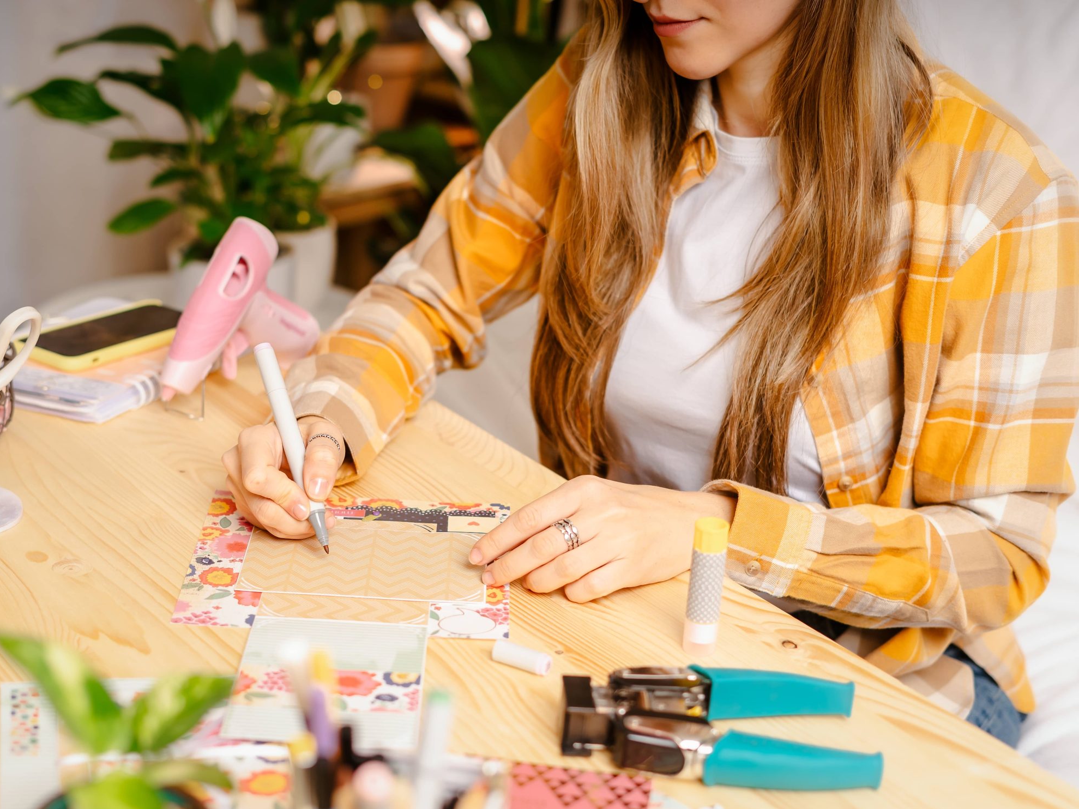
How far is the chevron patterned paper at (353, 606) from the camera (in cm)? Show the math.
Edges: (258, 603), (428, 613)
Actual span ≈ 11.8 cm
Span in the image = √((428 − 258)² + (613 − 603)²) = 170 px
Focal length ≈ 1230 px
Distance = focal length × actual span ÷ span in the image = 1230 × 11.8 ÷ 170 = 85.4 cm
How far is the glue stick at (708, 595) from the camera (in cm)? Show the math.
Edges: (712, 517), (697, 656)
Actual span ≈ 9.1 cm
Span in the image = √((712 − 697)² + (656 − 517)²) = 140 px
Distance = focal length × actual span ÷ span in the image = 1230 × 9.1 ÷ 140 = 80.0 cm
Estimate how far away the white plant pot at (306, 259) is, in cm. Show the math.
Edges: (308, 229), (308, 311)
Actual span ≈ 16.6 cm
Span in the image = 311 − 229 = 82 px
Distance = focal length × actual span ÷ span in the image = 1230 × 16.6 ÷ 82 = 249.0 cm
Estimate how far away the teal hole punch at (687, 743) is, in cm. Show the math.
Edges: (563, 736), (882, 757)
Actual span ≈ 18.5 cm
Span in the image = √((882 − 563)² + (757 − 736)²) = 320 px
Distance = focal length × actual span ÷ span in the image = 1230 × 18.5 ÷ 320 = 71.1 cm
